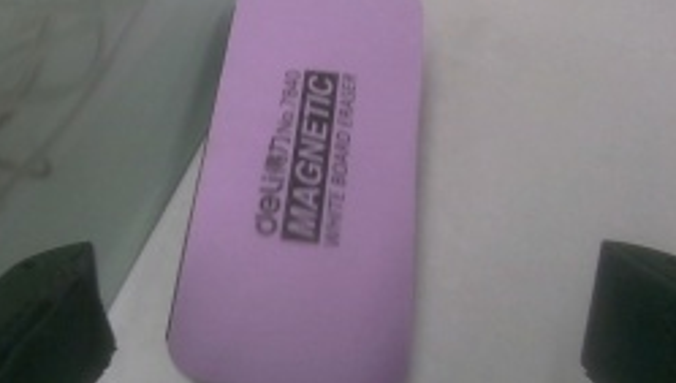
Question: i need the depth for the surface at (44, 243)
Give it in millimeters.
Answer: Approximately 127 mm.

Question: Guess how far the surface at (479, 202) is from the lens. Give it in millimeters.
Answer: Approximately 170 mm.

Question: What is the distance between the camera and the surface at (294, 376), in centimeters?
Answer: Approximately 11.8 cm.

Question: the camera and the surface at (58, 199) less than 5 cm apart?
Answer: No.

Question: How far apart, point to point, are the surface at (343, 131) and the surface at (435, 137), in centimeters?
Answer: Approximately 4.4 cm.

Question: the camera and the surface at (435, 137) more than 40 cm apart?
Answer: No.

